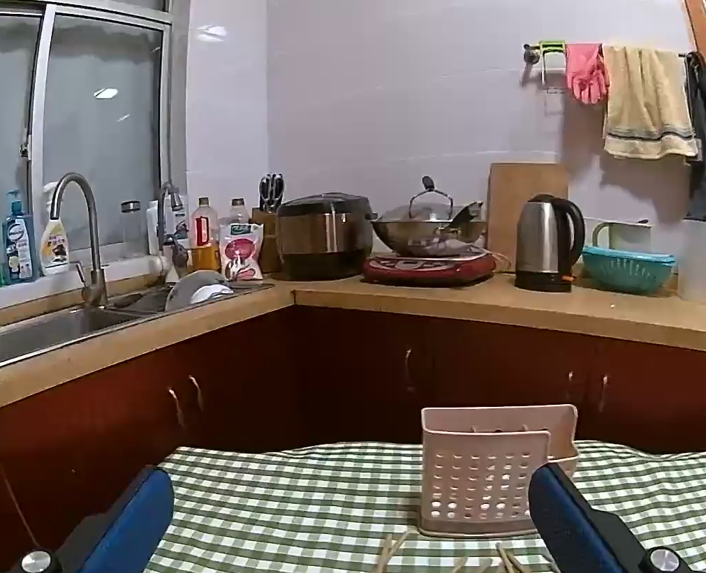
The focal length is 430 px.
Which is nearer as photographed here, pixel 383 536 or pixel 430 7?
pixel 383 536

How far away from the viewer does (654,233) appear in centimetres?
106.9

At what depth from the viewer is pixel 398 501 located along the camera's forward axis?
510mm

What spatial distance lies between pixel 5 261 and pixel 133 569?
1.242m

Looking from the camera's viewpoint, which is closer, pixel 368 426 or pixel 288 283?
pixel 368 426

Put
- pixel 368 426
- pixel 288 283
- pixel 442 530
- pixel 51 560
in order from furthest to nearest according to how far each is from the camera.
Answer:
pixel 288 283
pixel 368 426
pixel 442 530
pixel 51 560

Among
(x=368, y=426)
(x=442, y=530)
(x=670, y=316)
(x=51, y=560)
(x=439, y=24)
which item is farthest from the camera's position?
(x=439, y=24)

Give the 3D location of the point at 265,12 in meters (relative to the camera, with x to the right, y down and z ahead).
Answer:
(-0.397, -1.291, 1.682)

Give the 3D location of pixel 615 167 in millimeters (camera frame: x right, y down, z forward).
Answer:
(793, -394, 1109)

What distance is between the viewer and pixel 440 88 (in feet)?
4.490

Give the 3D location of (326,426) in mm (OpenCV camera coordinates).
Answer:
(-72, 375, 1113)

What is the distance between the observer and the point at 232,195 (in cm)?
163.8

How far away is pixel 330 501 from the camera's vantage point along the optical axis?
1.697 ft

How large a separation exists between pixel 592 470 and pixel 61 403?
0.848m

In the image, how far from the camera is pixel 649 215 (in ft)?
3.514

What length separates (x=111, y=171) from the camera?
53.29 inches

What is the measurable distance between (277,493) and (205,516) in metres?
0.107

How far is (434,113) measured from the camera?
54.88 inches

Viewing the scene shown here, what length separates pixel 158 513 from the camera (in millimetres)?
93

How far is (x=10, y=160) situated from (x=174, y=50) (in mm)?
755

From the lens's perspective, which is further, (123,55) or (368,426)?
(123,55)

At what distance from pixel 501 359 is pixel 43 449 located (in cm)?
87.5

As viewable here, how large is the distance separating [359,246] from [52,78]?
49.05 inches
